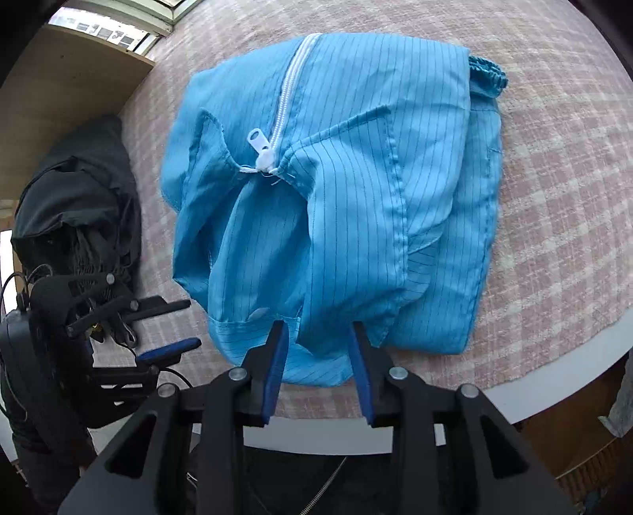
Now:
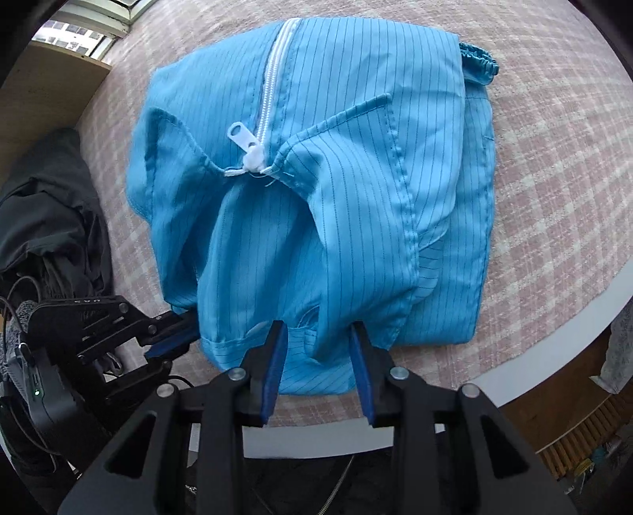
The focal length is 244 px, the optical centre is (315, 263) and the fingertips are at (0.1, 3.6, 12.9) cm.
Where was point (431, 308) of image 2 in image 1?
[423, 313]
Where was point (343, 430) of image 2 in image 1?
[336, 428]
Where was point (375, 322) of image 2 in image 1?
[363, 316]
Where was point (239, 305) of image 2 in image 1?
[244, 291]
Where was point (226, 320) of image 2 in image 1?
[231, 302]
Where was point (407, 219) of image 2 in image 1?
[398, 223]
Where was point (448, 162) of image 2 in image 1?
[445, 171]
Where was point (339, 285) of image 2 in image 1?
[322, 277]
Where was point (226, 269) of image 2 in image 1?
[235, 257]
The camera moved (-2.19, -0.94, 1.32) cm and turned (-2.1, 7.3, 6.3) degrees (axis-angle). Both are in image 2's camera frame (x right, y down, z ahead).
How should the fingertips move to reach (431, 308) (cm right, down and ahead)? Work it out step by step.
Same point in image 1: (423, 313)
Lens distortion: small
Corrected for the turn = (423, 313) rotated by (2.1, -7.3, -6.3) degrees = (391, 292)
Disparity in x = 391 - 431 = -40 px
Pixels from centre = 391 - 315 = 76 px
Depth = (focal length * move right - pixels from centre * move ahead) / disparity = (244 * (-2.19) - 76 * 1.32) / (-40) = (-534.36 - 100.32) / (-40) = -634.68 / (-40) = 15.9 cm
Right of the camera: about 8.4 cm
Down from the camera: about 3.2 cm
From the fingertips = (right, down, depth) - fingertips = (8.4, 3.2, 15.9) - (0.1, 3.6, 12.9) = (8.3, -0.4, 3.0) cm
Between the fingers? no
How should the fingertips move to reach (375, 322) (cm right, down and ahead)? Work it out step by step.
Same point in image 1: (363, 316)
Lens distortion: small
Corrected for the turn = (363, 316) rotated by (2.1, -7.3, -6.3) degrees = (336, 302)
Disparity in x = 336 - 375 = -39 px
Pixels from centre = 336 - 315 = 21 px
Depth = (focal length * move right - pixels from centre * move ahead) / disparity = (244 * (-2.19) - 21 * 1.32) / (-39) = (-534.36 - 27.72) / (-39) = -562.08 / (-39) = 14.4 cm
Right of the camera: about 3.7 cm
Down from the camera: about 3.6 cm
From the fingertips = (right, down, depth) - fingertips = (3.7, 3.6, 14.4) - (0.1, 3.6, 12.9) = (3.6, 0.0, 1.5) cm
Between the fingers? maybe
